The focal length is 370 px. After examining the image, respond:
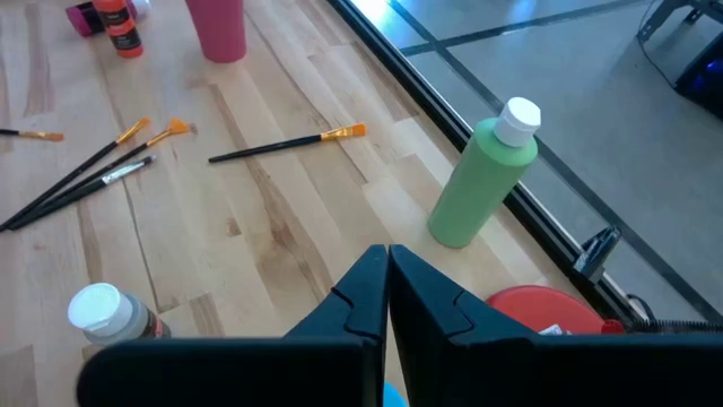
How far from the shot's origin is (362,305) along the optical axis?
0.227ft

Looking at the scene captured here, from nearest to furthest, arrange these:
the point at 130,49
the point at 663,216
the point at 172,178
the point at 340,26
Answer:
the point at 172,178 < the point at 130,49 < the point at 340,26 < the point at 663,216

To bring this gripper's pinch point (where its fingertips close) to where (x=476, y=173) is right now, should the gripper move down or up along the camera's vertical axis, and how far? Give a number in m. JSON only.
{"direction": "up", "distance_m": 0.040}

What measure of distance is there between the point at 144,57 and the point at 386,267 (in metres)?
0.530

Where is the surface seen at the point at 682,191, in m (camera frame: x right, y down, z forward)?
(1.460, -0.042, 1.643)

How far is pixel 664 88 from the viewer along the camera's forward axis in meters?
2.089

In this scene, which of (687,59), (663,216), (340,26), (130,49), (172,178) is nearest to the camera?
(172,178)

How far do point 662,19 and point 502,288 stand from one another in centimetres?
290.5

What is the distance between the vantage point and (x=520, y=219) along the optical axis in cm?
40.3

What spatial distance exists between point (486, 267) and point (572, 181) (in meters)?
1.479

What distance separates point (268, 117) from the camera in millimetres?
449

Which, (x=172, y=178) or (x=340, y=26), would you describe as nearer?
(x=172, y=178)

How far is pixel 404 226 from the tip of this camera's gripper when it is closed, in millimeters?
277

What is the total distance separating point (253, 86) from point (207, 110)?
0.225 ft

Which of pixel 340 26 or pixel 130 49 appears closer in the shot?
pixel 130 49

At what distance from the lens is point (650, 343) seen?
3.5cm

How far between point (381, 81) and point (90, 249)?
1.271 ft

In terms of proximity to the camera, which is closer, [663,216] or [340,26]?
[340,26]

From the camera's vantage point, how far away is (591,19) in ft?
8.024

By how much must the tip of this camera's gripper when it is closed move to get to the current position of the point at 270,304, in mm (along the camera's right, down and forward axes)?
(-89, 72, 213)

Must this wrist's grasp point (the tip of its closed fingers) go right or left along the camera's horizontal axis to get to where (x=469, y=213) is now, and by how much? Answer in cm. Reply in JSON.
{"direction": "right", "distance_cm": 8.7}

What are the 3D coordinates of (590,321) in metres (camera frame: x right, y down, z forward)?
(0.203, 0.106, 0.321)

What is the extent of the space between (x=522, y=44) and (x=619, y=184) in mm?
1046

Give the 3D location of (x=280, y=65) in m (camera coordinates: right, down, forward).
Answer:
(-0.108, -0.187, 0.505)

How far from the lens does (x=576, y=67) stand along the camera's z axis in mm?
2114

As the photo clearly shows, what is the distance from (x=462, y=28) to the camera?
7.211 feet

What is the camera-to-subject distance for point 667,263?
1.410 metres
